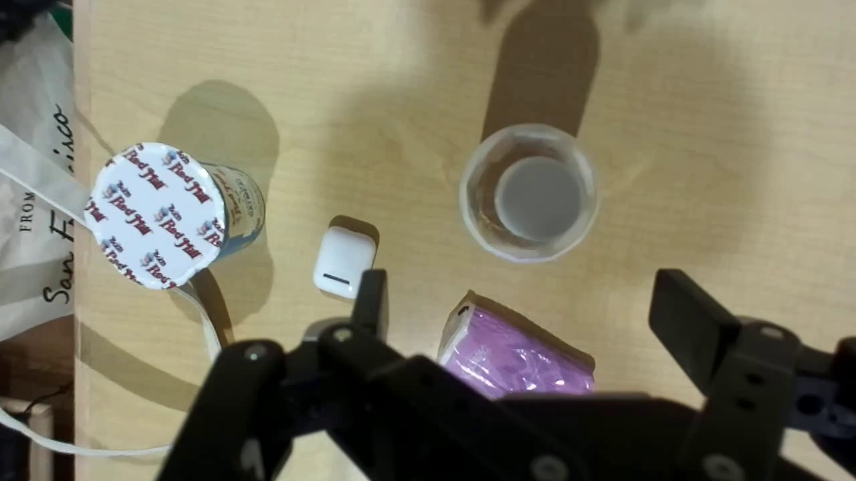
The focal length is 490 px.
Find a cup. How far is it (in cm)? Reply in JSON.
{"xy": [174, 212], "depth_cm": 32.8}
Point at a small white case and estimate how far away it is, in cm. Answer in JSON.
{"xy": [346, 254], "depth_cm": 38.5}
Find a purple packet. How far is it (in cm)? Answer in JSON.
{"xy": [503, 355], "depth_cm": 37.7}
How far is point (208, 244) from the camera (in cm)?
32.8
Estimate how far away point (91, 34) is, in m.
0.407
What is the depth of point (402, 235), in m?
0.398
